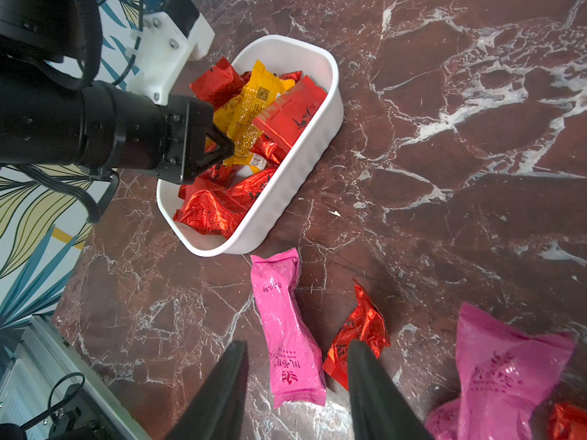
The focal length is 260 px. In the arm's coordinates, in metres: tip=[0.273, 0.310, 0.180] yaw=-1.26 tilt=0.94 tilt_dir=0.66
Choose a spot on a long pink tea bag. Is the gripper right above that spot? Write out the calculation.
Long pink tea bag: at (295, 355)
Going straight down, the gripper lands at: (376, 336)
Offset right in the image ≈ -0.065 m
Offset up in the image ≈ -0.015 m
Image right, in the arm's axes = (cos(yaw), sin(yaw)) = (cos(-1.26), sin(-1.26)) = (0.306, -0.952)
Image up, in the arm's axes = (-sin(yaw), cos(yaw)) = (0.952, 0.306)
Move = offset right * image right + offset up * image up = -0.065 * (0.306, -0.952) + (-0.015) * (0.952, 0.306) = (-0.034, 0.057) m
Target = tip + move = (0.273, 0.310) + (-0.034, 0.057) = (0.239, 0.367) m
Distance to move = sqrt((-0.034)^2 + 0.057^2) = 0.066 m
Lined up (within 0.02 m)? 0.066 >= 0.02, so no
